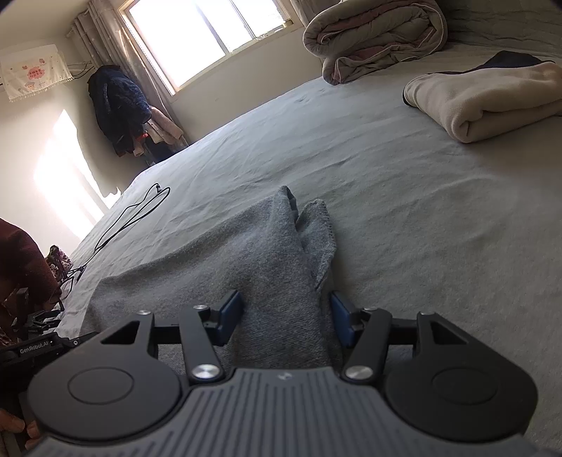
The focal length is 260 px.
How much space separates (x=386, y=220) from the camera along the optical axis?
0.625ft

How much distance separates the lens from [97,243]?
0.791 metres

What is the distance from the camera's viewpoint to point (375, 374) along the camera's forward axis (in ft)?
0.189

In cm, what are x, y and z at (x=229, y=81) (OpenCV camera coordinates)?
(-50.3, -143.1, 213.9)

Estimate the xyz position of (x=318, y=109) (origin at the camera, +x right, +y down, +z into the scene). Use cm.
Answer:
(8.6, -29.6, 57.3)

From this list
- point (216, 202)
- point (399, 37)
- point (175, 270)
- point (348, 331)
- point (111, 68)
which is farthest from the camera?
point (111, 68)

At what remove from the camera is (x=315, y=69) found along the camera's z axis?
6.575ft

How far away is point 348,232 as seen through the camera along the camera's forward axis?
0.662 ft

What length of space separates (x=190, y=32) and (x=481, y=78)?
2760 mm

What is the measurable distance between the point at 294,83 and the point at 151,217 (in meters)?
2.067

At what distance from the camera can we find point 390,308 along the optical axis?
134mm

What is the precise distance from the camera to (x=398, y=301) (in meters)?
0.134

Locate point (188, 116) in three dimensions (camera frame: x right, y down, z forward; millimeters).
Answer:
(-958, -1190, 2358)

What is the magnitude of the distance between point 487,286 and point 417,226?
7.2 cm

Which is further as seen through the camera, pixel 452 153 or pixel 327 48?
pixel 327 48

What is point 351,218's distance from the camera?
0.214 m

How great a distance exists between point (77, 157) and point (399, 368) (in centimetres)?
261.5

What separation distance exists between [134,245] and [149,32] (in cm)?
277.0

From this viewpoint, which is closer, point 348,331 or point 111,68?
point 348,331

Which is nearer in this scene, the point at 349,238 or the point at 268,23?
the point at 349,238

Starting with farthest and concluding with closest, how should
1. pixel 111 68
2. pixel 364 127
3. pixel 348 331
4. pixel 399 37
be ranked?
pixel 111 68, pixel 399 37, pixel 364 127, pixel 348 331

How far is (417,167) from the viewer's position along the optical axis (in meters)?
0.219

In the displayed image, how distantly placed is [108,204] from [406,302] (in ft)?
8.273
